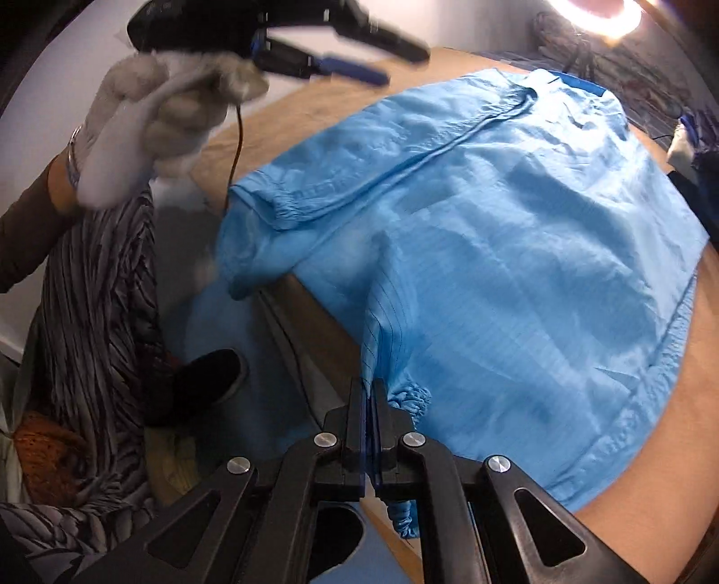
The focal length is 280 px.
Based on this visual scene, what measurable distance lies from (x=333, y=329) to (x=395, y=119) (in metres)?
0.273

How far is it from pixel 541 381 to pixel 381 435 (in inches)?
4.64

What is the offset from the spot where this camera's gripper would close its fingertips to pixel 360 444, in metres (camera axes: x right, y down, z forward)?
(0.000, 0.003, -0.053)

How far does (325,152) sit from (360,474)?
0.948 ft

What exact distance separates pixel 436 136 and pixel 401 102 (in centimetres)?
11.3

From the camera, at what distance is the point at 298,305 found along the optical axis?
0.208 m

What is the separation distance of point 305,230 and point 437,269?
0.342 ft

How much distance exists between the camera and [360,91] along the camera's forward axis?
1.217 ft

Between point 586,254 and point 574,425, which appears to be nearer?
point 574,425

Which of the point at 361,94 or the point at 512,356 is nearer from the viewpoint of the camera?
the point at 512,356

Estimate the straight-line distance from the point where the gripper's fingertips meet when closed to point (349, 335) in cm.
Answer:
5.5

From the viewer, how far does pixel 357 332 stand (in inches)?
7.00

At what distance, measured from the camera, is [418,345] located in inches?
6.24

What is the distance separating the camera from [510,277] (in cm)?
17.0

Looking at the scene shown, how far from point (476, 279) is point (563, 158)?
0.218 metres

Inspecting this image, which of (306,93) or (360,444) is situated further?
(306,93)

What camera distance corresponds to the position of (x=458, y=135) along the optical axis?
0.248 meters

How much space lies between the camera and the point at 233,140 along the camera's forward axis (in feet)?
1.143

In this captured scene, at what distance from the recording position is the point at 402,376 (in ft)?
0.489

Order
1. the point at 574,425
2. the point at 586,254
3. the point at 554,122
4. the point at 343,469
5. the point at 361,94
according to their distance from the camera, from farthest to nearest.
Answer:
1. the point at 361,94
2. the point at 554,122
3. the point at 586,254
4. the point at 574,425
5. the point at 343,469

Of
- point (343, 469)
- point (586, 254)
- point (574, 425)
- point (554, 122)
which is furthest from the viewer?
point (554, 122)

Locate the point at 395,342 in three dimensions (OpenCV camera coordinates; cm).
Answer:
(1.8, 1.5, 13.3)

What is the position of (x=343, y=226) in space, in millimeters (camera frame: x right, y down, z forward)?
(-12, -66, 210)

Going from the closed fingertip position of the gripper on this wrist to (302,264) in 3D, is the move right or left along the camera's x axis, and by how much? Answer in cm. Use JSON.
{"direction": "left", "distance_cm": 4.2}

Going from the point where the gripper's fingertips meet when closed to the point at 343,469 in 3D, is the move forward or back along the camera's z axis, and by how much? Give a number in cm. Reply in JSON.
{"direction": "back", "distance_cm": 5.8}

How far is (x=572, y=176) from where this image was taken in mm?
199

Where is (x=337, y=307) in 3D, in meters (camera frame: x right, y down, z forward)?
(-0.014, -0.003, 0.186)
